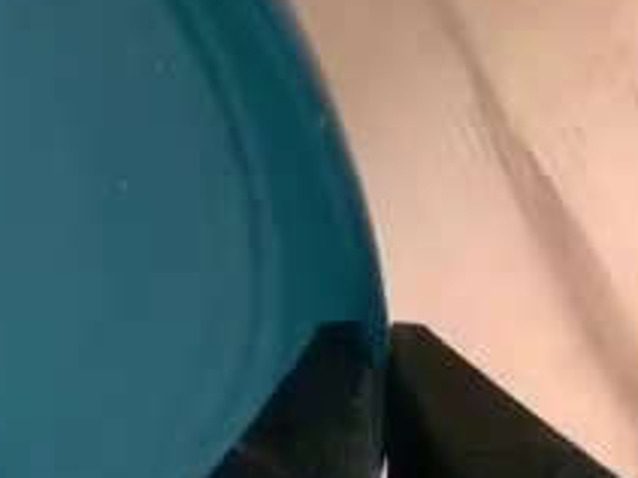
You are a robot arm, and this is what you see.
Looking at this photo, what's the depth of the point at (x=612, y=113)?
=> The camera is 8.2 inches from the point at (x=612, y=113).
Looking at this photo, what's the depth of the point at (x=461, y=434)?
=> The camera is 3.1 inches from the point at (x=461, y=434).
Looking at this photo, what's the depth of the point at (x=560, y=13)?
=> The camera is 7.9 inches from the point at (x=560, y=13).
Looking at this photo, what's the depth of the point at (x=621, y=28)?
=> The camera is 7.9 inches from the point at (x=621, y=28).
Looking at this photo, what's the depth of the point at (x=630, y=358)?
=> The camera is 9.2 inches from the point at (x=630, y=358).
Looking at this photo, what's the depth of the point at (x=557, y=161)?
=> The camera is 8.4 inches from the point at (x=557, y=161).
